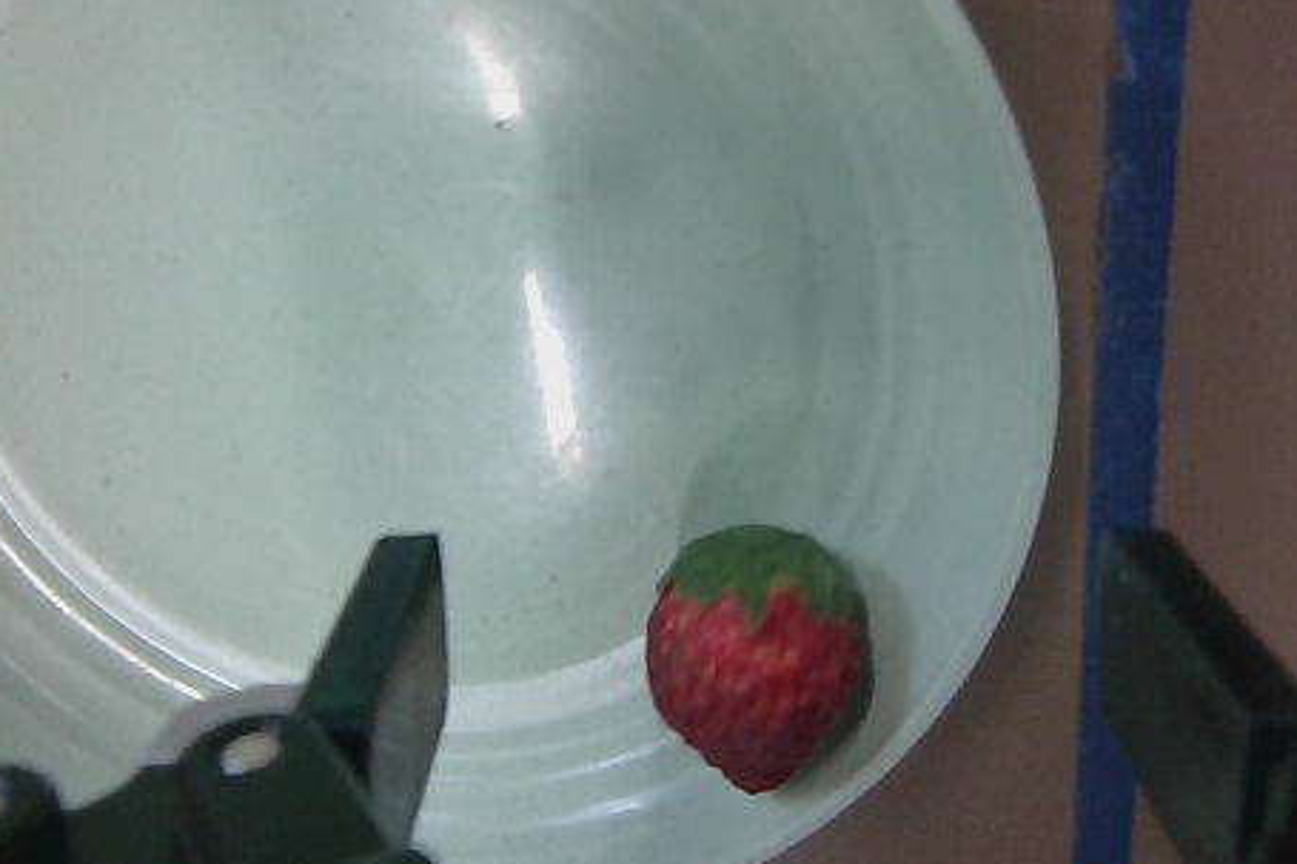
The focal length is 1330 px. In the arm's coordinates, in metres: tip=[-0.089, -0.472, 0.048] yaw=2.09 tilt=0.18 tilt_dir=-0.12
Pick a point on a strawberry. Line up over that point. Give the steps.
Strawberry: pixel (756, 625)
Spot straight below the gripper: (787, 428)
Gap right in the picture ≈ -0.003 m
Gap up in the picture ≈ -0.022 m
Picture right, in the arm's axes = (cos(yaw), sin(yaw)) = (cos(2.09), sin(2.09)) = (-0.496, 0.868)
Picture up, in the arm's axes = (-sin(yaw), cos(yaw)) = (-0.868, -0.496)
Move = gap right × picture right + gap up × picture up = -0.003 × (-0.496, 0.868) + (-0.022) × (-0.868, -0.496) = (0.021, 0.008) m
New position = tip + move = (-0.089, -0.472) + (0.021, 0.008) = (-0.068, -0.464) m
Length of the move = √(0.021² + 0.008²) = 0.022 m
Lined up to begin with (within 0.02 m)? 0.022 ≥ 0.02, so no
